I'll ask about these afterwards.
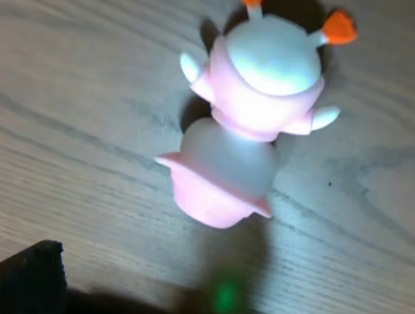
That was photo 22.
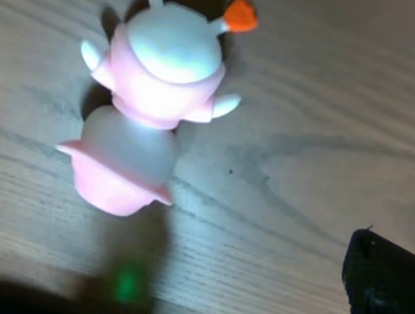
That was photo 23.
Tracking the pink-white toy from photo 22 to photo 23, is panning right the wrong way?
Yes

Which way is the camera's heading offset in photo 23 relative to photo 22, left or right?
Right

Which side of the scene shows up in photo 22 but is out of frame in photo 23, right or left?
Left

